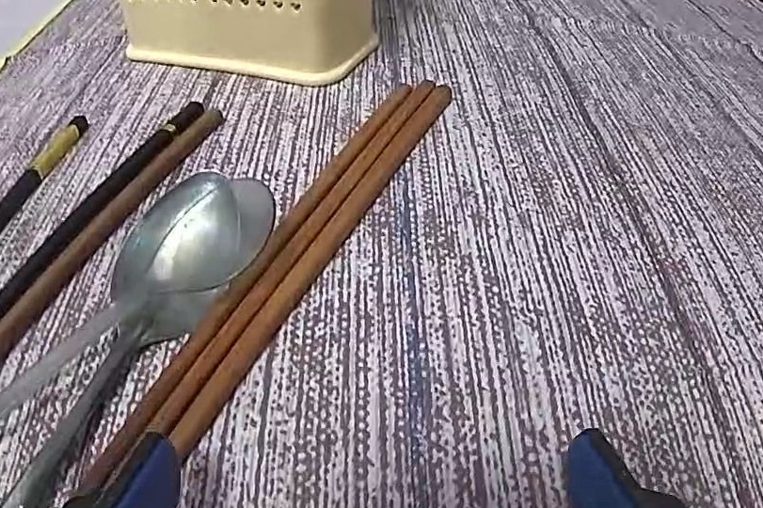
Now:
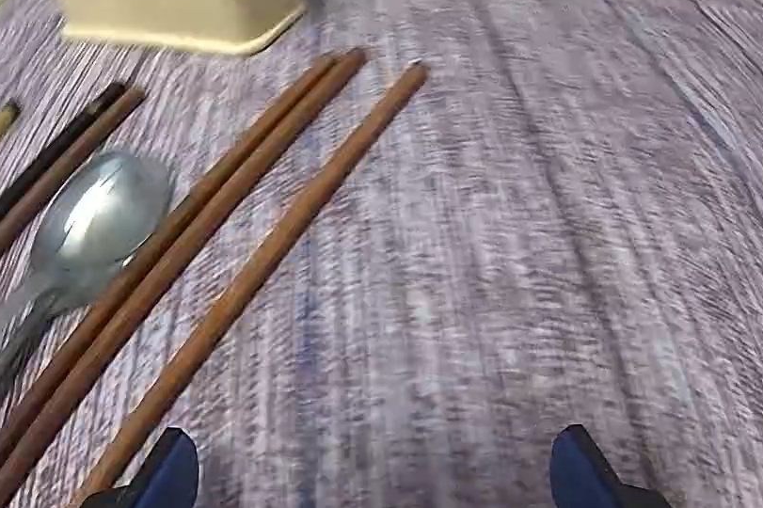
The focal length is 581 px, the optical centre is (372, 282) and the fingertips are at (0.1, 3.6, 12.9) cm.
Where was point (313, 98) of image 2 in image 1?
[404, 129]
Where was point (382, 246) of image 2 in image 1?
[483, 280]
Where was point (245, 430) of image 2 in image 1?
[357, 464]
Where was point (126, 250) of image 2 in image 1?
[223, 277]
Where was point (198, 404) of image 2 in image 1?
[304, 436]
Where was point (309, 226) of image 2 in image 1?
[408, 258]
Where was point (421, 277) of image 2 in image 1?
[523, 312]
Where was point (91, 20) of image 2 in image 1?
[159, 41]
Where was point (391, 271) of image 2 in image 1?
[494, 306]
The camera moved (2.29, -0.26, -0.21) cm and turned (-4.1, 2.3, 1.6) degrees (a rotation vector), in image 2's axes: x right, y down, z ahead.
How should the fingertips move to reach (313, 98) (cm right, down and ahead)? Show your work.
Match in image 1: (404, 129)
Lens distortion: small
Without the rotation = (404, 129) rotated by (4.1, -2.3, -1.6) degrees = (376, 83)
Parallax in x = 376 - 313 = 63 px
Pixels from centre = 376 - 372 = 4 px
Depth = (focal length * move right - pixels from centre * move ahead) / parallax = (581 * 2.29 - 4 * (-0.21)) / 63 = (1330.49 - (-0.84)) / 63 = 1331.33 / 63 = 21.1 cm
Right of the camera: about -2.2 cm
Down from the camera: about -7.0 cm
Offset = (right, down, depth) - fingertips = (-2.2, -7.0, 21.1) - (0.1, 3.6, 12.9) = (-2.3, -10.6, 8.2) cm
Between the fingers? no
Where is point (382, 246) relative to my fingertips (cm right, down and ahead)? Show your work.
Match in image 1: (483, 280)
Lens distortion: small
Without the rotation = (483, 280) rotated by (4.1, -2.3, -1.6) degrees = (459, 236)
Parallax in x = 459 - 382 = 77 px
Pixels from centre = 459 - 372 = 87 px
Depth = (focal length * move right - pixels from centre * move ahead) / parallax = (581 * 2.29 - 87 * (-0.21)) / 77 = (1330.49 - (-18.27)) / 77 = 1348.76 / 77 = 17.5 cm
Right of the camera = (x - centre x) * depth / focal length = (382 - 372) * 17.5 / 581 = 0.3 cm
Down from the camera = (y - centre y) * depth / focal length = (246 - 282) * 17.5 / 581 = -1.1 cm
Offset = (right, down, depth) - fingertips = (0.3, -1.1, 17.5) - (0.1, 3.6, 12.9) = (0.2, -4.7, 4.6) cm
Between the fingers? no
